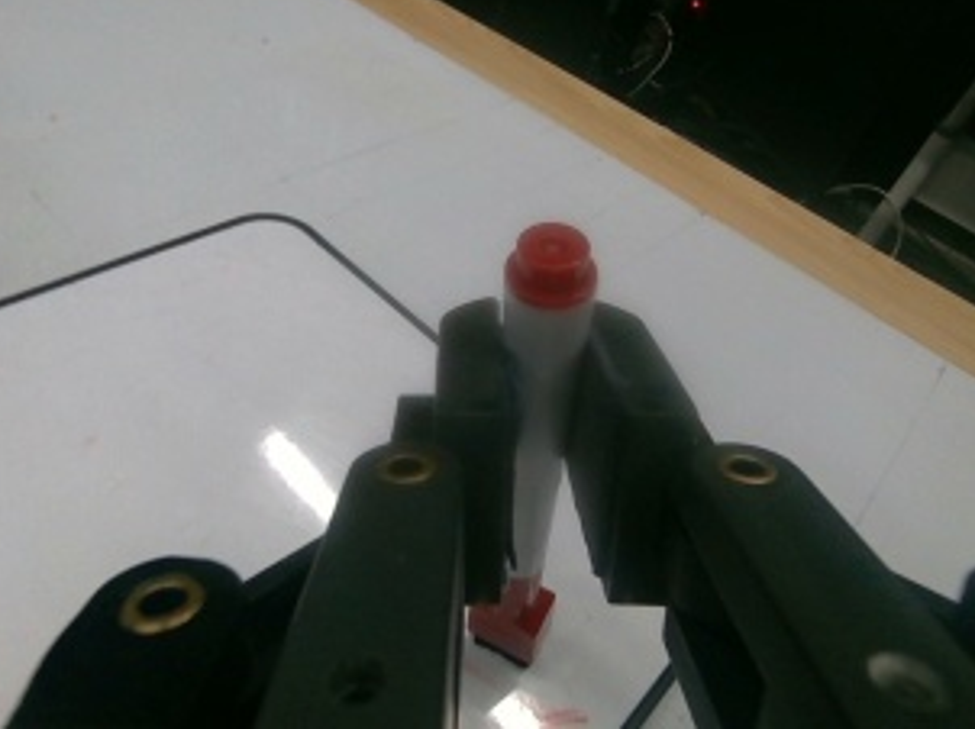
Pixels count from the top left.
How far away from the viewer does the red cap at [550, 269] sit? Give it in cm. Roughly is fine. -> Relative to the camera, the red cap at [550, 269] sits at a depth of 9 cm.
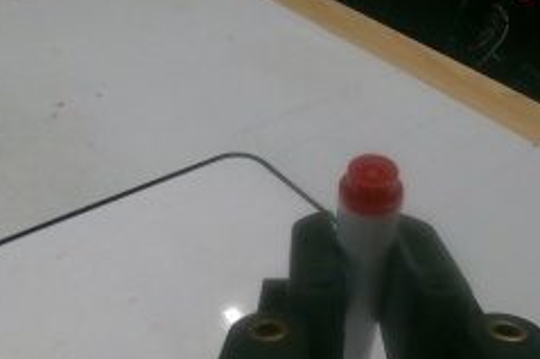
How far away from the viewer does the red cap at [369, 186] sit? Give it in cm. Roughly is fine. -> Relative to the camera, the red cap at [369, 186] sits at a depth of 8 cm.
